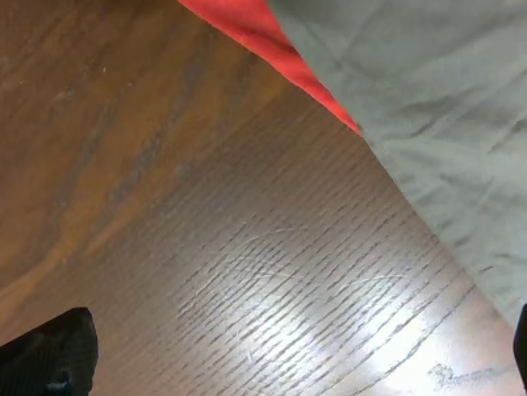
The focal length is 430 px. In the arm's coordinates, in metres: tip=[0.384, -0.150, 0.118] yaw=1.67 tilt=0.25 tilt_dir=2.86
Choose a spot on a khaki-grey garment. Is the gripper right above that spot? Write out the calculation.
Khaki-grey garment: pixel (521, 66)
Spot straight below the gripper: (280, 205)
Gap right in the picture ≈ 0.108 m
Gap up in the picture ≈ 0.068 m
Picture right, in the arm's axes = (cos(yaw), sin(yaw)) = (cos(1.67), sin(1.67)) = (-0.099, 0.995)
Picture up, in the arm's axes = (-sin(yaw), cos(yaw)) = (-0.995, -0.099)
Move = gap right × picture right + gap up × picture up = 0.108 × (-0.099, 0.995) + 0.068 × (-0.995, -0.099) = (-0.078, 0.101) m
Goal = tip + move = (0.384, -0.150) + (-0.078, 0.101) = (0.306, -0.049) m
Length of the move = √((-0.078)² + 0.101²) = 0.128 m
Lined up (within 0.02 m)? 0.128 ≥ 0.02, so no
